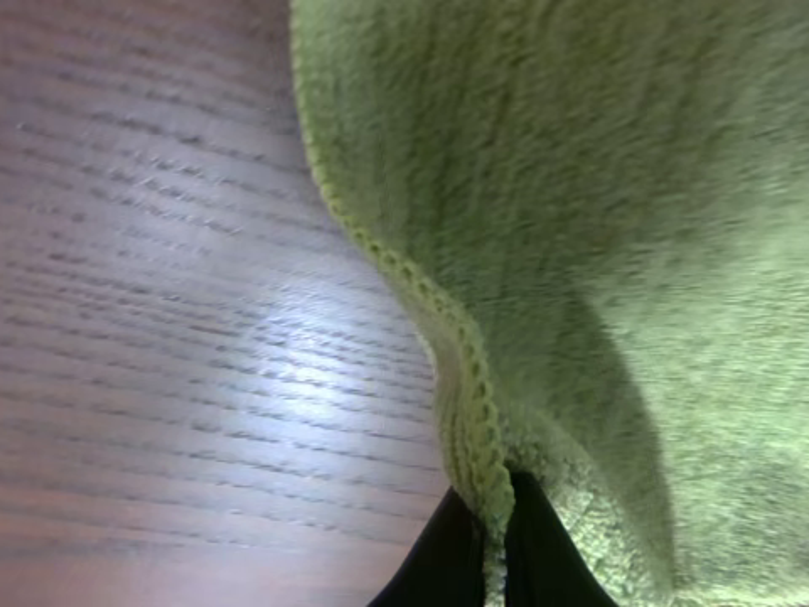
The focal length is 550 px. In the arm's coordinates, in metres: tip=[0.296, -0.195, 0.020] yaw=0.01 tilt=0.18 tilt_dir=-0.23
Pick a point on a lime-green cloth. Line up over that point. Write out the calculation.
Lime-green cloth: pixel (675, 196)
Where the gripper would land: (463, 402)
Gap right in the image ≈ 0.038 m
Gap up in the image ≈ 0.046 m
Image right, in the arm's axes = (cos(yaw), sin(yaw)) = (cos(0.01), sin(0.01)) = (1.000, 0.010)
Image up, in the arm's axes = (-sin(yaw), cos(yaw)) = (-0.010, 1.000)
Move = gap right * image right + gap up * image up = 0.038 * (1.000, 0.010) + 0.046 * (-0.010, 1.000) = (0.038, 0.046) m
New position = tip + move = (0.296, -0.195) + (0.038, 0.046) = (0.334, -0.149) m
Distance to move = sqrt(0.038^2 + 0.046^2) = 0.060 m
Lined up before the move (within 0.02 m)? 0.060 >= 0.02, so no
